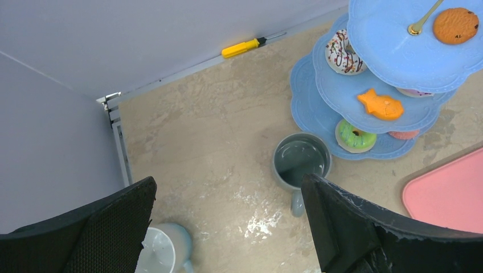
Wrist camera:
Which object is closer to the gripper's fingertips in 3D space, the grey-green mug at (300,161) or the white mug at (162,250)? Format: JSON -> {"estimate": "grey-green mug"}
Keeping the white mug at (162,250) where it is, which way must the yellow screwdriver at (245,48) be moved to reach it, right or left? Format: JSON -> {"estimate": "left"}
If the camera-carrying gripper advances 27 inches, do the fingertips travel past the point even with the yellow screwdriver at (245,48)? Format: JSON -> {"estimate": true}
If the robot picked up the grey-green mug at (300,161) and carried it over to the yellow screwdriver at (245,48), would it move up or down in the image? Format: JSON -> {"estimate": "up"}
